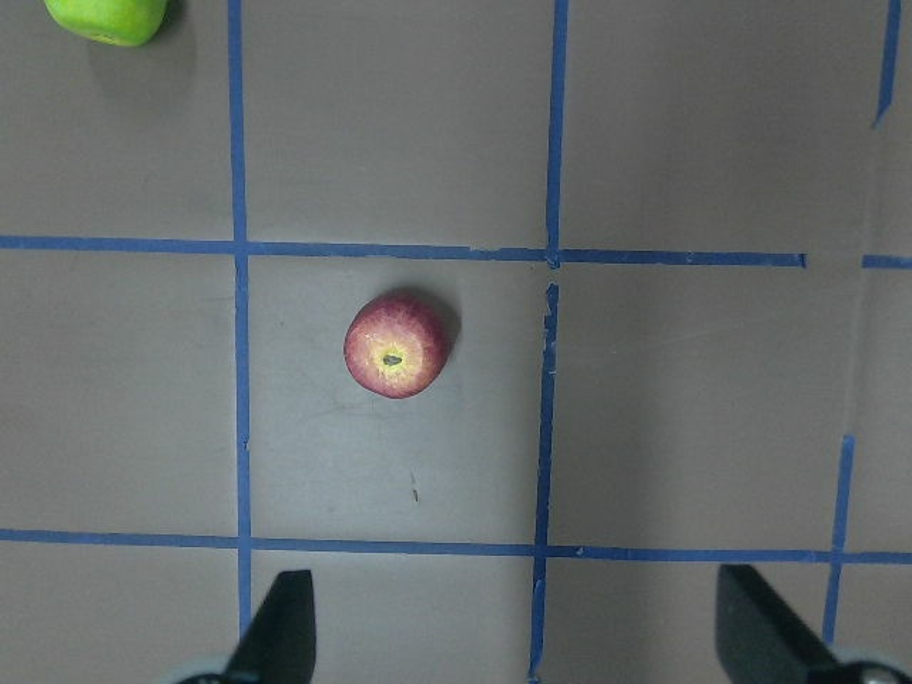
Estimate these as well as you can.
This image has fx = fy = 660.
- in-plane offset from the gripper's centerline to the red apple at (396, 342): left: 5.8 cm, then up: 2.6 cm
